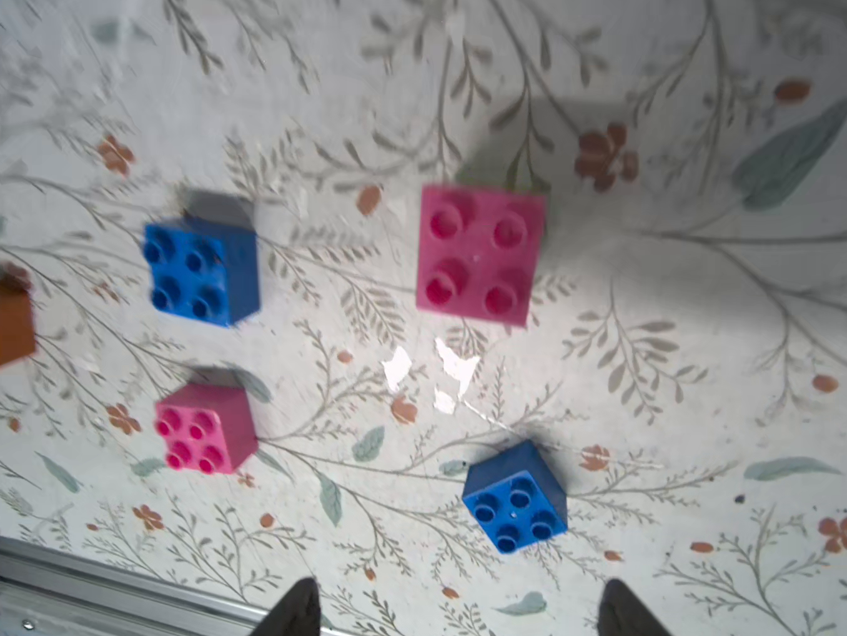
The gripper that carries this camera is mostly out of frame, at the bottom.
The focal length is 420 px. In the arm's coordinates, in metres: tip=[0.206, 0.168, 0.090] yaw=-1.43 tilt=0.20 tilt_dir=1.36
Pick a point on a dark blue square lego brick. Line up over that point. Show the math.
Dark blue square lego brick: pixel (512, 496)
Spot straight below the gripper: (506, 411)
Error right in the picture ≈ 0.006 m
Error up in the picture ≈ -0.024 m
Picture right, in the arm's axes = (cos(yaw), sin(yaw)) = (cos(-1.43), sin(-1.43)) = (0.140, -0.990)
Picture up, in the arm's axes = (-sin(yaw), cos(yaw)) = (0.990, 0.140)
Move = error right × picture right + error up × picture up = 0.006 × (0.140, -0.990) + (-0.024) × (0.990, 0.140) = (-0.023, -0.009) m
Goal = tip + move = (0.206, 0.168) + (-0.023, -0.009) = (0.183, 0.159) m
Distance to move = √((-0.023)² + (-0.009)²) = 0.025 m
Lined up to begin with (within 0.02 m)? 0.025 ≥ 0.02, so no
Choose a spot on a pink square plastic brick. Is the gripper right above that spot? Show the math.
Pink square plastic brick: pixel (479, 227)
Spot straight below the gripper: (506, 411)
Error right in the picture ≈ -0.005 m
Error up in the picture ≈ 0.071 m
Picture right, in the arm's axes = (cos(yaw), sin(yaw)) = (cos(-1.43), sin(-1.43)) = (0.140, -0.990)
Picture up, in the arm's axes = (-sin(yaw), cos(yaw)) = (0.990, 0.140)
Move = error right × picture right + error up × picture up = -0.005 × (0.140, -0.990) + 0.071 × (0.990, 0.140) = (0.070, 0.015) m
Goal = tip + move = (0.206, 0.168) + (0.070, 0.015) = (0.276, 0.183) m
Distance to move = √(0.070² + 0.015²) = 0.072 m
Lined up (within 0.02 m)? 0.072 ≥ 0.02, so no
